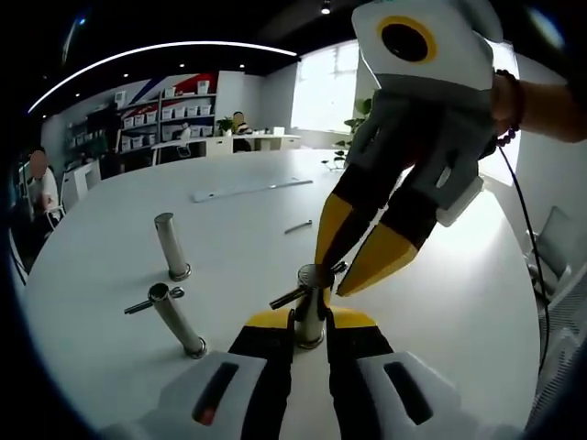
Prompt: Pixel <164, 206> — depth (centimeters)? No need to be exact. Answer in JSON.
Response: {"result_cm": 30}

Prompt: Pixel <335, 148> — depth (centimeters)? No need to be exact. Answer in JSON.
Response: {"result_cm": 319}

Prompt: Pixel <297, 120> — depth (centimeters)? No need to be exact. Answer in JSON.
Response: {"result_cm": 379}

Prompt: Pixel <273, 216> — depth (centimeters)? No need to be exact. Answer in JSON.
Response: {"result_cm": 30}

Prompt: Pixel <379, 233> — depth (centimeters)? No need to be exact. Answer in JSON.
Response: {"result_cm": 9}

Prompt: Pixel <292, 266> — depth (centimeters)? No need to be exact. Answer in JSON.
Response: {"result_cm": 20}

